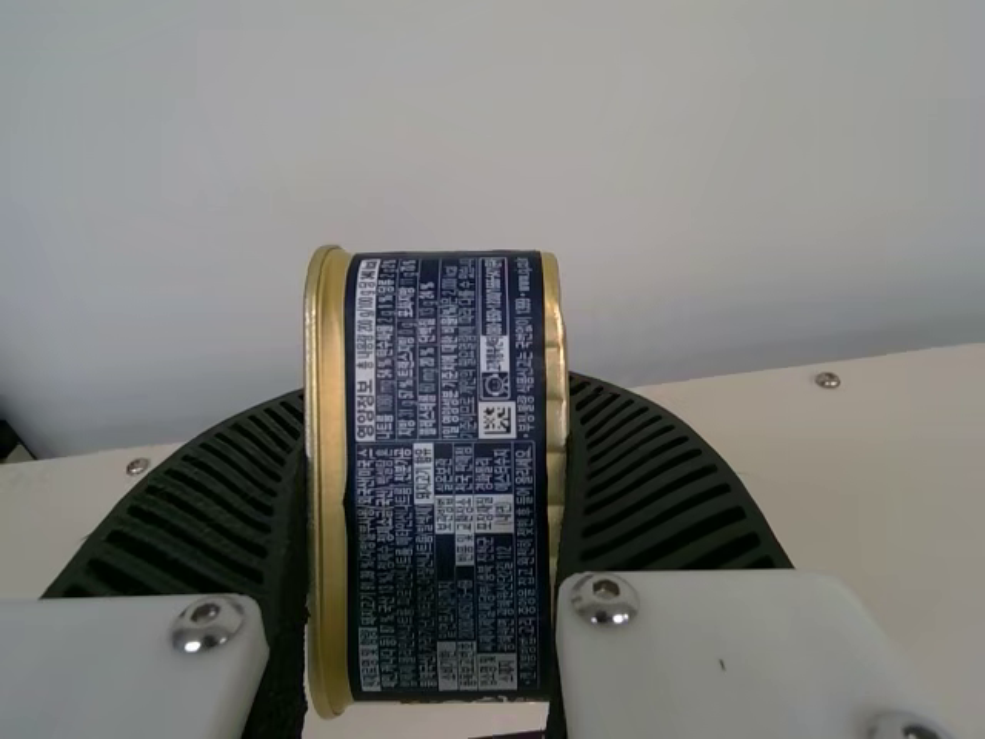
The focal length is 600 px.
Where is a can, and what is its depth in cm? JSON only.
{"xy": [436, 362], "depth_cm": 10.3}
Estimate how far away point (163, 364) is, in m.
0.422
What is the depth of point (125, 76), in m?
0.309
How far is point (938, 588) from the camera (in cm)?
25.4
